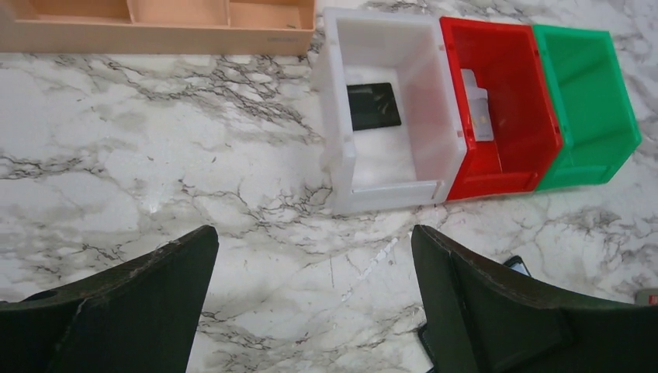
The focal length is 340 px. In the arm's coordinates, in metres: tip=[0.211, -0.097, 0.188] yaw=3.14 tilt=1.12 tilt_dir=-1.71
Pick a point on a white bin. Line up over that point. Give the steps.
White bin: at (393, 165)
Going straight down, the gripper lands at: (271, 252)
Offset right in the image ≈ 0.130 m
Offset up in the image ≈ 0.095 m
Image right, in the arm's axes = (cos(yaw), sin(yaw)) = (cos(3.14), sin(3.14)) = (-1.000, 0.002)
Image up, in the arm's axes = (-sin(yaw), cos(yaw)) = (-0.002, -1.000)
Move = offset right × image right + offset up × image up = 0.130 × (-1.000, 0.002) + 0.095 × (-0.002, -1.000) = (-0.130, -0.095) m
Target = tip + move = (0.211, -0.097) + (-0.130, -0.095) = (0.081, -0.192) m
Distance to move = √((-0.130)² + (-0.095)²) = 0.161 m
Lined up before moving (within 0.02 m)? 0.161 ≥ 0.02, so no
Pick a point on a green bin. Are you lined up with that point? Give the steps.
Green bin: at (593, 108)
Going straight down, the gripper lands at: (271, 252)
Offset right in the image ≈ 0.387 m
Offset up in the image ≈ 0.178 m
Image right, in the arm's axes = (cos(yaw), sin(yaw)) = (cos(3.14), sin(3.14)) = (-1.000, 0.002)
Image up, in the arm's axes = (-sin(yaw), cos(yaw)) = (-0.002, -1.000)
Move = offset right × image right + offset up × image up = 0.387 × (-1.000, 0.002) + 0.178 × (-0.002, -1.000) = (-0.387, -0.177) m
Target = tip + move = (0.211, -0.097) + (-0.387, -0.177) = (-0.176, -0.274) m
Distance to move = √((-0.387)² + (-0.177)²) = 0.426 m
Lined up (within 0.02 m)? 0.426 ≥ 0.02, so no
